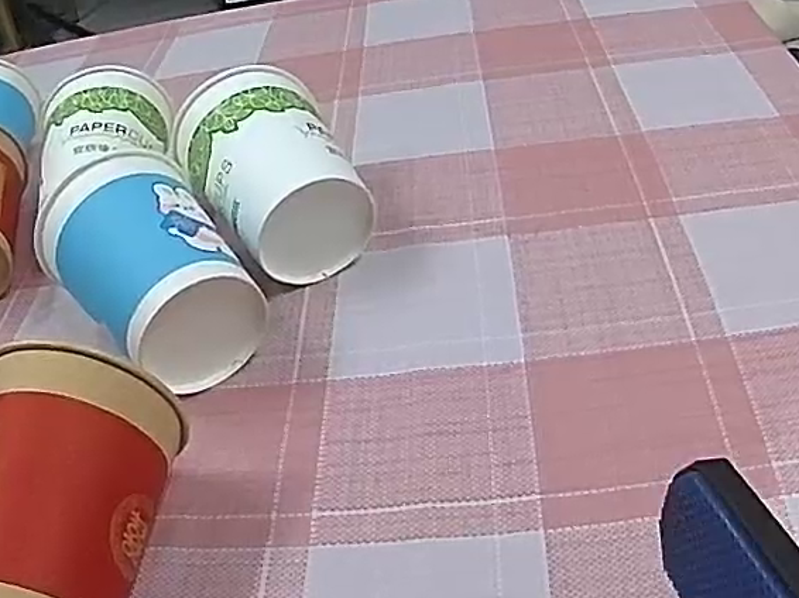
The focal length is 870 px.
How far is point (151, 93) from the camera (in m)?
0.444
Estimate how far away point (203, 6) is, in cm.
207.0
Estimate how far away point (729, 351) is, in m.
0.282
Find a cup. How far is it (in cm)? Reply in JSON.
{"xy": [261, 155], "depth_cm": 35.3}
